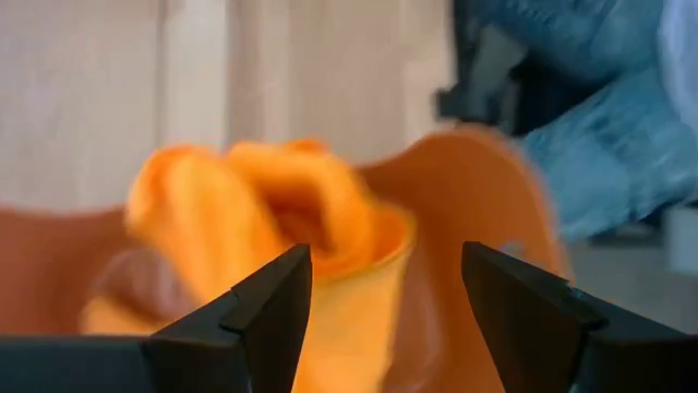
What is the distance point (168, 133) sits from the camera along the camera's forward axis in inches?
10.01

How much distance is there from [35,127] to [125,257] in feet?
0.350

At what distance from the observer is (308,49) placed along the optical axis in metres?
0.284

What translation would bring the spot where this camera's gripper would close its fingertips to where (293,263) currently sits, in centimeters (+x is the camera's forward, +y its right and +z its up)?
(-2.2, -2.4, 0.3)

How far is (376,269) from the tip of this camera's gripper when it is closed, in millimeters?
65

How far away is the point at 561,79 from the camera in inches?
26.43

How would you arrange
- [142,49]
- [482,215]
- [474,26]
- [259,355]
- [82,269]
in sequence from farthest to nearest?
1. [474,26]
2. [142,49]
3. [82,269]
4. [482,215]
5. [259,355]

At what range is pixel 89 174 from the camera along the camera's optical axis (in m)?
0.240

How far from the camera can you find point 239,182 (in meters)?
0.168

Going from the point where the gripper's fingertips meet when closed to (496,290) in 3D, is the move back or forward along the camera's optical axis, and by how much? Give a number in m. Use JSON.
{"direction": "back", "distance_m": 0.028}

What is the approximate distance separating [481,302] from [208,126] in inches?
9.25

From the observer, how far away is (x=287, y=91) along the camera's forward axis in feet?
0.910

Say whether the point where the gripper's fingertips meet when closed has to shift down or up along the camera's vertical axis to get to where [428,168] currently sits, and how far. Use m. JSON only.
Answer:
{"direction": "up", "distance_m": 0.036}

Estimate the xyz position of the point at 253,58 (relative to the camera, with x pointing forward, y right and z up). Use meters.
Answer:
(0.273, -0.076, 0.110)

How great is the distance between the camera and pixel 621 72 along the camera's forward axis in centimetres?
59.3

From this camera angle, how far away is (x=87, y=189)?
23.9cm

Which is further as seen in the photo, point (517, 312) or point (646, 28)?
point (646, 28)

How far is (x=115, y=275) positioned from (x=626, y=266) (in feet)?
3.169

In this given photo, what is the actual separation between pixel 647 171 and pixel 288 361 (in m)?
0.645

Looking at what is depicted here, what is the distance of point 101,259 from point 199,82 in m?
0.140

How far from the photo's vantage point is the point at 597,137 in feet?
1.763

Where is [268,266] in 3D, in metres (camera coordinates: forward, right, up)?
(0.086, -0.020, -0.016)

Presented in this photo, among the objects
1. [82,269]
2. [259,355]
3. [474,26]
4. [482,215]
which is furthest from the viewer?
[474,26]

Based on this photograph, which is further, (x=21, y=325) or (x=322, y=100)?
(x=322, y=100)

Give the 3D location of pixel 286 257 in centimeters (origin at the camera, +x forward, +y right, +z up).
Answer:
(9.3, -1.7, -1.5)

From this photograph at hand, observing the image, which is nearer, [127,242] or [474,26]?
[127,242]
